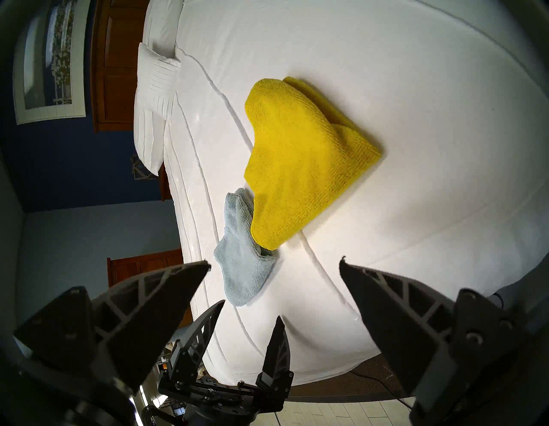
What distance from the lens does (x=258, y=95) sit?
7.69 inches

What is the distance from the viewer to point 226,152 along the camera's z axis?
0.415 m

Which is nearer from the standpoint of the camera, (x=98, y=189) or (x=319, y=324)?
(x=319, y=324)

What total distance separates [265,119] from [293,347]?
28.2 cm

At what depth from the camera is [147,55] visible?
2.941 ft

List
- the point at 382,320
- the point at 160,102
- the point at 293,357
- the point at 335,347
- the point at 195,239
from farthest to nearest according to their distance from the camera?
1. the point at 160,102
2. the point at 195,239
3. the point at 293,357
4. the point at 335,347
5. the point at 382,320

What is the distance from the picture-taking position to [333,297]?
19.1 centimetres

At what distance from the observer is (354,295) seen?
9.5cm

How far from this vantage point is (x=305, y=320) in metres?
0.227

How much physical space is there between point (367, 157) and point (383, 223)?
48 mm

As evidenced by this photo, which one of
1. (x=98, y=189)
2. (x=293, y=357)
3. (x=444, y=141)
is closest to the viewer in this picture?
(x=444, y=141)

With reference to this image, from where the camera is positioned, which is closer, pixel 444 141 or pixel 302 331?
pixel 444 141

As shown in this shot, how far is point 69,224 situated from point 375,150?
10.207 ft

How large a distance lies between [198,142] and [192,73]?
0.258 m

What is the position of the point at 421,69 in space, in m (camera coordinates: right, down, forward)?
(0.095, -0.089, 0.111)

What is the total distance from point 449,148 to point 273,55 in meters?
0.241

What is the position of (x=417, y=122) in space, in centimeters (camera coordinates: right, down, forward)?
(9.2, -5.5, 12.0)

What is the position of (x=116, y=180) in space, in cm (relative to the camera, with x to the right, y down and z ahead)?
(-180.9, -32.7, 224.1)

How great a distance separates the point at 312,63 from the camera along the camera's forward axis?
7.58 inches

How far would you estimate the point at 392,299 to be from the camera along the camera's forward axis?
67mm

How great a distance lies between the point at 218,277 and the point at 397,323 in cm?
44.5

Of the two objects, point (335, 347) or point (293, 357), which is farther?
point (293, 357)

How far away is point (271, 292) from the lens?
27.6 cm
